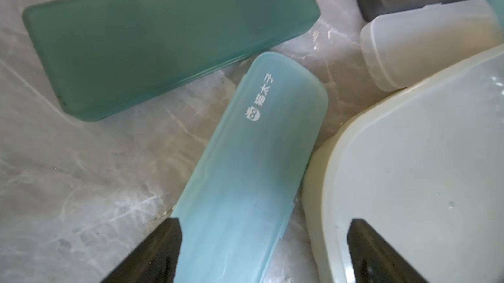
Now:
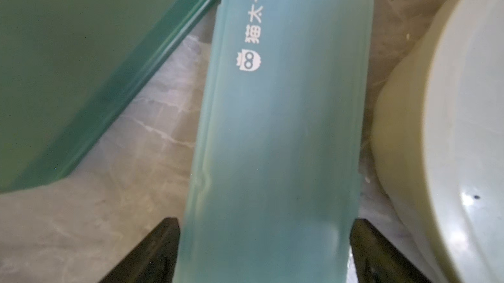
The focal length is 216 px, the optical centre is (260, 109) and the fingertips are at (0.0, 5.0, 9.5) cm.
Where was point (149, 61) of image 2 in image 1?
[191, 77]
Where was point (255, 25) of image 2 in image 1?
[262, 95]
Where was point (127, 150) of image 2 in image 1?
[152, 125]
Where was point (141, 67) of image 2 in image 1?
[186, 78]
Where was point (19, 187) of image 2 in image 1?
[78, 116]
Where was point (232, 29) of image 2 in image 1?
[249, 92]
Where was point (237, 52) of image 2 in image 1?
[248, 106]
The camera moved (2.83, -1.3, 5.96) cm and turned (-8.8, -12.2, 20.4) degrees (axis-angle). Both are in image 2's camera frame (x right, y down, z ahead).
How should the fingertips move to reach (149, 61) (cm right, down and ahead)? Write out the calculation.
Same point in image 1: (191, 77)
Lens distortion: small
Corrected for the turn = (191, 77) rotated by (8.8, 12.2, -20.4) degrees = (225, 63)
Disparity in x = 225 - 149 = 76 px
Pixels from centre = 225 - 260 = -35 px
Depth = (focal length · move right - pixels from centre · move ahead) / disparity = (216 · 2.83 - (-35) · 5.96) / 76 = (611.28 - (-208.6)) / 76 = 819.88 / 76 = 10.8 cm
Right of the camera ≈ -5.5 cm
Down from the camera ≈ -2.2 cm
From the fingertips = (right, down, depth) - fingertips = (-5.5, -2.2, 10.8) - (0.0, 5.0, 9.5) = (-5.5, -7.2, 1.3) cm
Between the fingers? no
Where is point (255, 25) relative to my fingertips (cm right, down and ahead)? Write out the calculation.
Same point in image 1: (262, 95)
Lens distortion: small
Corrected for the turn = (262, 95) rotated by (8.8, 12.2, -20.4) degrees = (297, 53)
Disparity in x = 297 - 255 = 42 px
Pixels from centre = 297 - 260 = 37 px
Depth = (focal length · move right - pixels from centre · move ahead) / disparity = (216 · 2.83 - 37 · 5.96) / 42 = (611.28 - 220.52) / 42 = 390.76 / 42 = 9.3 cm
Right of the camera ≈ -0.2 cm
Down from the camera ≈ -3.4 cm
From the fingertips = (right, down, depth) - fingertips = (-0.2, -3.4, 9.3) - (0.0, 5.0, 9.5) = (-0.2, -8.4, -0.2) cm
Between the fingers? no
